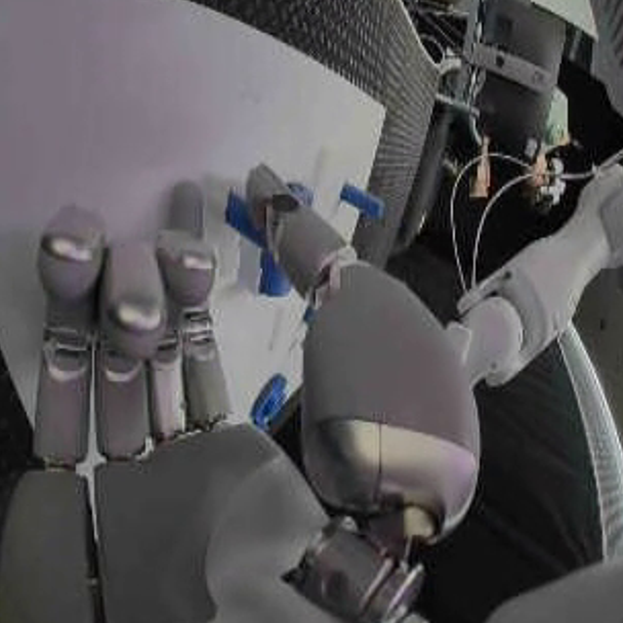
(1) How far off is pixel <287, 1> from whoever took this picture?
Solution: The depth is 5 in.
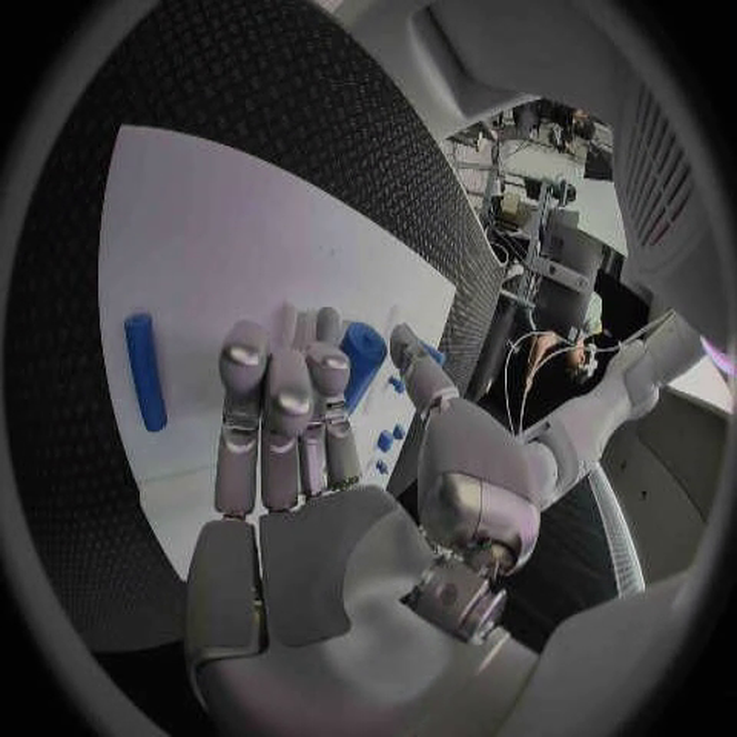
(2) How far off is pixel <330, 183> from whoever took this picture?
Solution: The depth is 5 in.
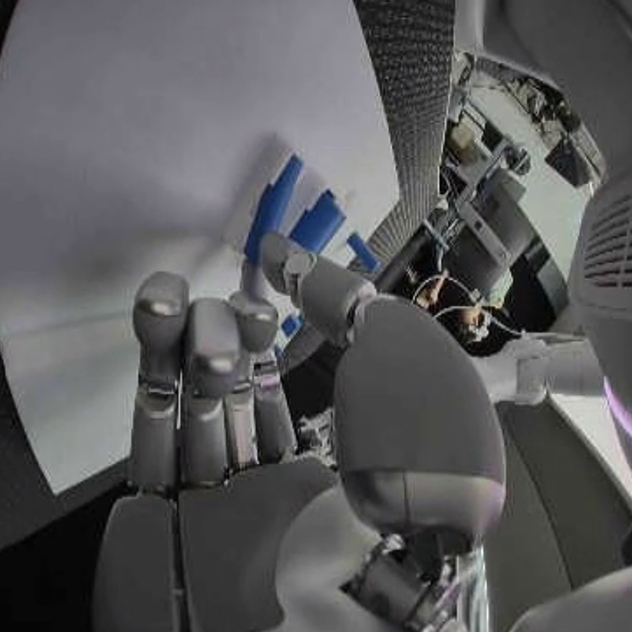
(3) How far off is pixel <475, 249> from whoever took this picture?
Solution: The depth is 46 in.
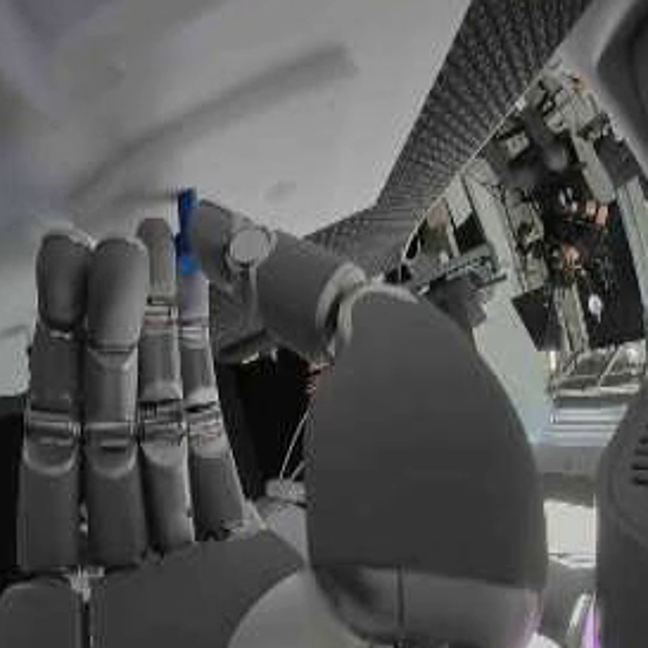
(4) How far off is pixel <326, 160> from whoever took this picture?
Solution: The depth is 6 in.
